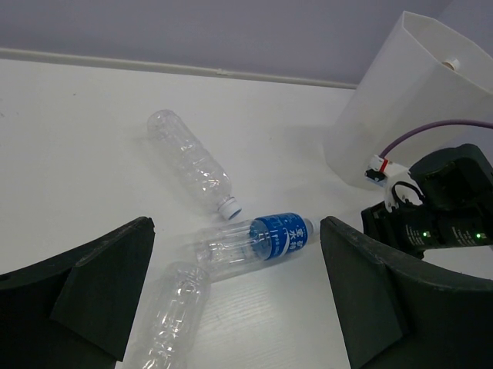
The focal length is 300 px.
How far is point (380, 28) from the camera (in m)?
0.772
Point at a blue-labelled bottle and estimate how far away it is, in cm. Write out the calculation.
Position in the image: (228, 250)
Endpoints: (252, 220), (263, 267)
Apparent span = √((263 - 252)² + (267 - 220)²) = 48 px
Physical span ≈ 7.4 cm
Depth = focal length · physical span / apparent span = 300 · 7.4 / 48 = 46.2 cm
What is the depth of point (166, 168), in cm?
49.4
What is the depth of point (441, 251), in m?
0.616
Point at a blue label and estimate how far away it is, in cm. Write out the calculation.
Position in the image: (286, 227)
Endpoints: (279, 215), (288, 252)
Apparent span = √((288 - 279)² + (252 - 215)²) = 38 px
Physical span ≈ 5.6 cm
Depth = focal length · physical span / apparent span = 300 · 5.6 / 38 = 44.2 cm
